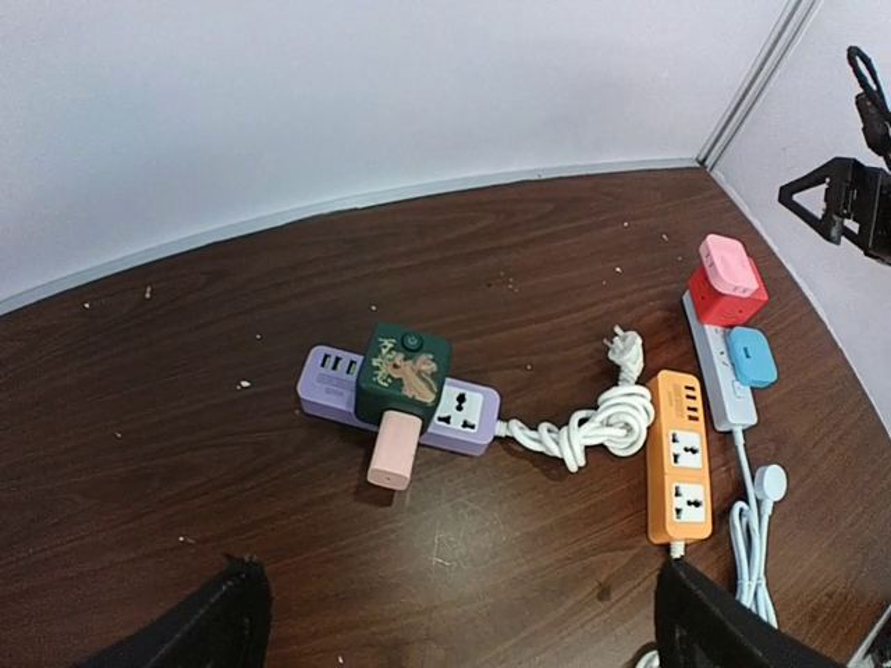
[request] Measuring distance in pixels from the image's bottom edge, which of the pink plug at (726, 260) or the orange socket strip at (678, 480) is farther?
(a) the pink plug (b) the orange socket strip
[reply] a
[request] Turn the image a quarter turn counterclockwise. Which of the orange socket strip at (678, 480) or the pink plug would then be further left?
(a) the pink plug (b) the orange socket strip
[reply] a
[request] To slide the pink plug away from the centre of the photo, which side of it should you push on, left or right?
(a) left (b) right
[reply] a
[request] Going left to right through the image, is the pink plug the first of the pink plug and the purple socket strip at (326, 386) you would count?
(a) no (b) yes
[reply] a
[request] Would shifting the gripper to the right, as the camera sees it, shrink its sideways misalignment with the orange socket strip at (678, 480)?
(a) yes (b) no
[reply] a
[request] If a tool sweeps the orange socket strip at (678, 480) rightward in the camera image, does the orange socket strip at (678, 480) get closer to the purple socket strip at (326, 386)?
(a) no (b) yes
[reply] a
